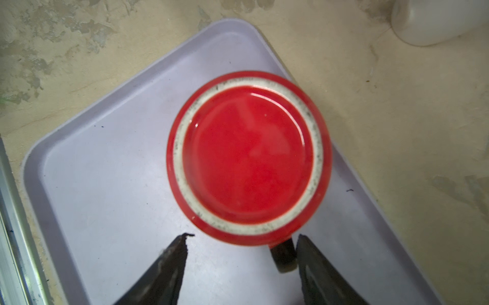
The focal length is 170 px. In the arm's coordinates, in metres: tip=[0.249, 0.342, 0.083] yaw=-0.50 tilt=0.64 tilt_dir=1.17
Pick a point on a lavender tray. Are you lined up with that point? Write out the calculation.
Lavender tray: pixel (105, 185)
Spot straight below the gripper: (244, 221)
Gap right in the picture ≈ -0.139 m
Gap up in the picture ≈ 0.030 m
Picture right, in the arm's axes = (cos(yaw), sin(yaw)) = (cos(-0.50), sin(-0.50)) = (0.878, -0.479)
Picture up, in the arm's axes = (-sin(yaw), cos(yaw)) = (0.479, 0.878)
Move = gap right × picture right + gap up × picture up = -0.139 × (0.878, -0.479) + 0.030 × (0.479, 0.878) = (-0.108, 0.093) m
Goal = tip + move = (0.249, 0.342) + (-0.108, 0.093) = (0.141, 0.435) m
Length of the move = √((-0.108)² + 0.093²) = 0.143 m
Lined up (within 0.02 m)? 0.143 ≥ 0.02, so no
